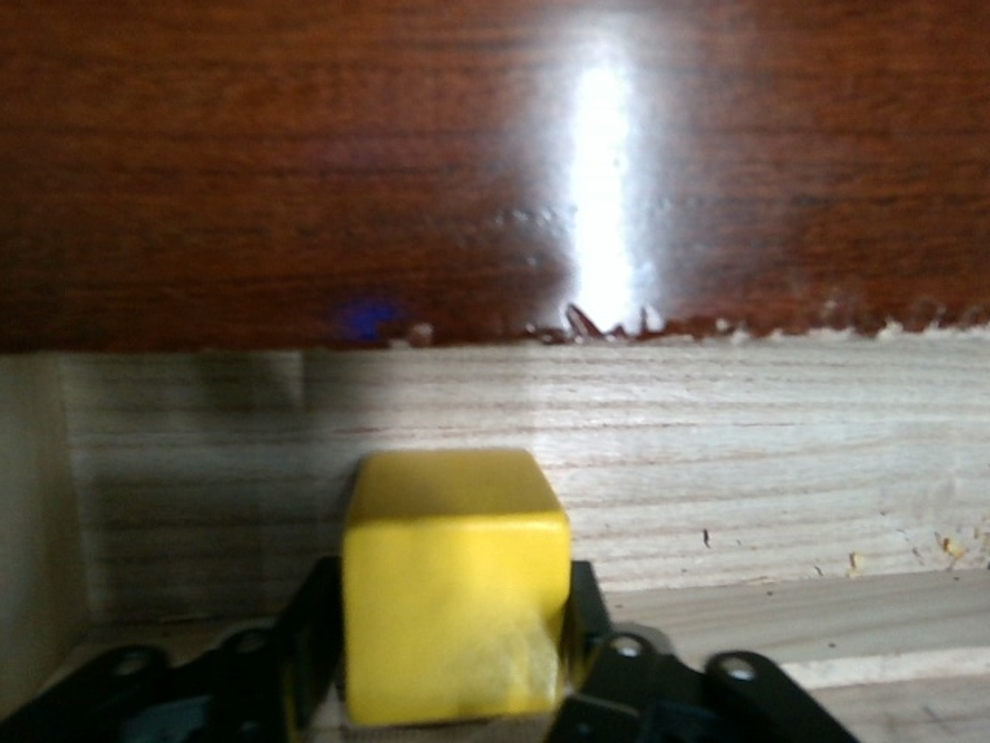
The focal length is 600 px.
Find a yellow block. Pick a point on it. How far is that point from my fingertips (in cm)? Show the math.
Where the fingertips would meet: pixel (459, 592), depth ≈ 16.4 cm
Yellow block: pixel (458, 534), depth ≈ 12.7 cm
Forward = object depth - fingertip depth = 12.7 - 16.4 = -3.7 cm
Right of the fingertips ≈ 0.2 cm
Down from the fingertips ≈ -2.6 cm
Distance = sqrt(forward^2 + right^2 + down^2) = sqrt((-3.7)^2 + 0.2^2 + (-2.6)^2) = 4.5 cm
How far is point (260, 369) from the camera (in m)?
0.163
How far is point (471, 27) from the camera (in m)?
0.076
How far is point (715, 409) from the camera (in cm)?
18.4
